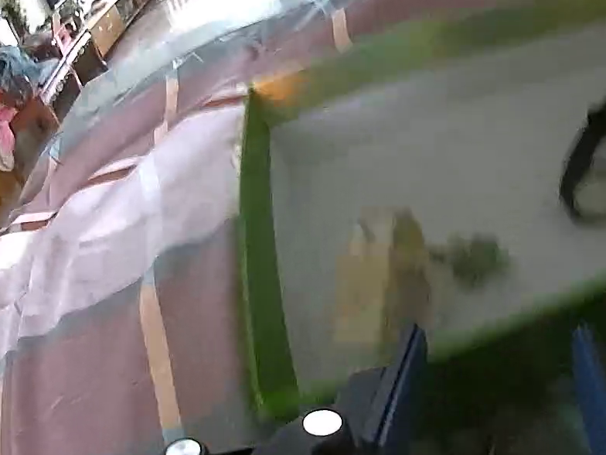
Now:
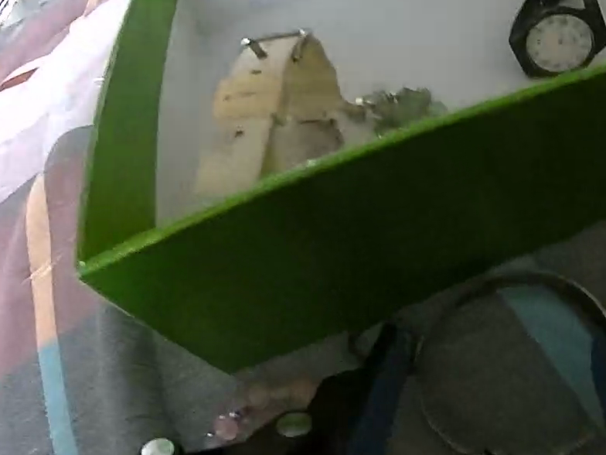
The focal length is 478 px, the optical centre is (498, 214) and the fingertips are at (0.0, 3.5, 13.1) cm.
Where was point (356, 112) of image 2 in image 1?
[437, 255]
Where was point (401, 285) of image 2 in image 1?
[480, 404]
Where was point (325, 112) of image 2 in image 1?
[415, 264]
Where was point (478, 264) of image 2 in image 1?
[535, 382]
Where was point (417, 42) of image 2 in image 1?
[482, 188]
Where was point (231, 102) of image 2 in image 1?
[351, 275]
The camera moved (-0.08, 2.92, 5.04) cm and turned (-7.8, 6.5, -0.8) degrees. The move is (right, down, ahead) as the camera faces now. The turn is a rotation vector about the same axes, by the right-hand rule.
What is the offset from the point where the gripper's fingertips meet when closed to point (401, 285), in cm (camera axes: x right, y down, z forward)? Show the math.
Same point in image 1: (480, 404)
Lens distortion: too large to triangulate
Depth ≈ 13.0 cm
Right of the camera = (x - centre x) * depth / focal length = (401 - 498) * 13.0 / 478 = -2.6 cm
Down from the camera = (y - centre y) * depth / focal length = (285 - 214) * 13.0 / 478 = 1.9 cm
From the fingertips = (right, down, depth) - fingertips = (-2.6, 1.9, 13.0) - (0.0, 3.5, 13.1) = (-2.6, -1.6, -0.1) cm
Between the fingers? maybe
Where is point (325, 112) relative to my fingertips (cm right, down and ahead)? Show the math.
Same point in image 1: (415, 264)
Lens distortion: too large to triangulate
Depth ≈ 16.3 cm
Right of the camera ≈ -6.3 cm
Down from the camera ≈ -3.7 cm
From the fingertips = (right, down, depth) - fingertips = (-6.3, -3.7, 16.3) - (0.0, 3.5, 13.1) = (-6.3, -7.2, 3.2) cm
Between the fingers? no
